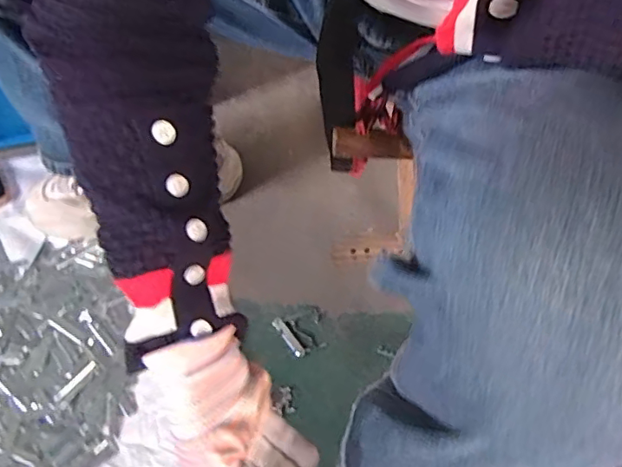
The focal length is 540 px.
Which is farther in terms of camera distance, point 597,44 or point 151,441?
point 151,441

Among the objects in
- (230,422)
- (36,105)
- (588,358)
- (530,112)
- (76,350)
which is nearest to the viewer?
(588,358)

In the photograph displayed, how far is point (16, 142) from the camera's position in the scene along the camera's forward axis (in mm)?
775

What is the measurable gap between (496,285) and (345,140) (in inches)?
13.95

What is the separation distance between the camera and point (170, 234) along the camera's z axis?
312 mm

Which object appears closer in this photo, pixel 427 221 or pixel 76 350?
pixel 427 221

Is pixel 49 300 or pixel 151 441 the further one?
pixel 49 300

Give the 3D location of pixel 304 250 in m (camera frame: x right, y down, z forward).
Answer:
(-0.005, 0.022, 0.706)

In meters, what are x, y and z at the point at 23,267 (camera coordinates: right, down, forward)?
(-0.345, 0.041, 0.694)

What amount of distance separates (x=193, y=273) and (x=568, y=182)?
0.221 meters

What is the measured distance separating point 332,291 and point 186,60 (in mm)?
417

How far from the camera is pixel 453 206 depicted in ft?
0.678

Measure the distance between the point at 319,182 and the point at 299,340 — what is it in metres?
0.228

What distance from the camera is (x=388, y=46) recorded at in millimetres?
402

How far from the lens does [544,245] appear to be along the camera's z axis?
0.163 meters

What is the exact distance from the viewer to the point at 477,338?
0.584 feet

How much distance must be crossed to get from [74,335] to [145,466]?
6.93 inches

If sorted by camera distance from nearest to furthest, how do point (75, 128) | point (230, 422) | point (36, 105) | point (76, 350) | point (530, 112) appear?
point (530, 112) < point (75, 128) < point (230, 422) < point (36, 105) < point (76, 350)

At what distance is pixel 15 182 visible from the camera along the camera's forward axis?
75.3 centimetres

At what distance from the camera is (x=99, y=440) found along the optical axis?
0.598 meters

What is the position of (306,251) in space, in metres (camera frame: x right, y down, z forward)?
(-0.002, 0.023, 0.706)

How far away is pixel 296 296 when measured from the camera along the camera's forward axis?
675 millimetres

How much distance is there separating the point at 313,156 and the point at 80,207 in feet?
1.009
